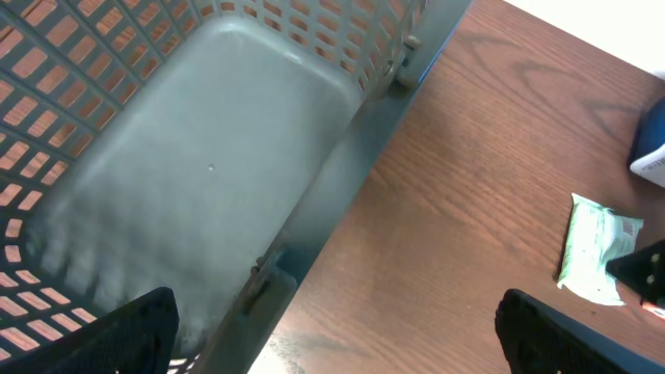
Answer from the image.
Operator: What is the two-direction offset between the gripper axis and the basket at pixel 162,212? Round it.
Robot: left 19 centimetres, then down 11 centimetres
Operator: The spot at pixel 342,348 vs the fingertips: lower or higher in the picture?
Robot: lower
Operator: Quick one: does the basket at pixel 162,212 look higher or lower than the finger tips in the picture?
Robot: higher
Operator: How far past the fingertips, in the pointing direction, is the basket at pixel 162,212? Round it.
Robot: 25 centimetres
